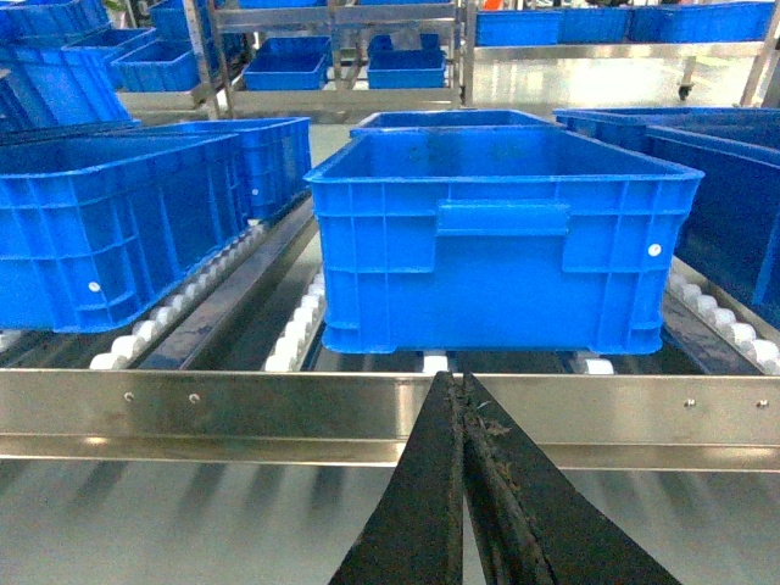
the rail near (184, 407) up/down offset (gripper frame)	0.216 m down.
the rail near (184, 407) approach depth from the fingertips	0.234 m.
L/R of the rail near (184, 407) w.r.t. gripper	Left.
